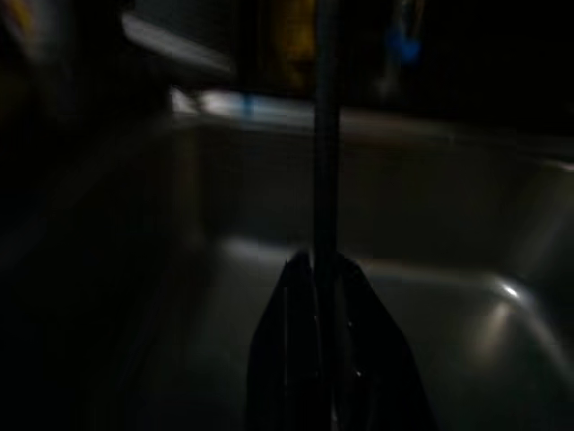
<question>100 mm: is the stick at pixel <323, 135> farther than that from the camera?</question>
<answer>nope</answer>
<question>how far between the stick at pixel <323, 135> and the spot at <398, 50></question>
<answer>372 mm</answer>
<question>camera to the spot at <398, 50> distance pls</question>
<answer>398 mm</answer>
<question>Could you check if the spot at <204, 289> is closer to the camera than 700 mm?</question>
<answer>yep</answer>
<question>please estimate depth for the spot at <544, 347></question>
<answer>394 mm</answer>
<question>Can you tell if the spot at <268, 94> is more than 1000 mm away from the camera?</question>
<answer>nope</answer>
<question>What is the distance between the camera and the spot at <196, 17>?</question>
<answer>387 mm</answer>
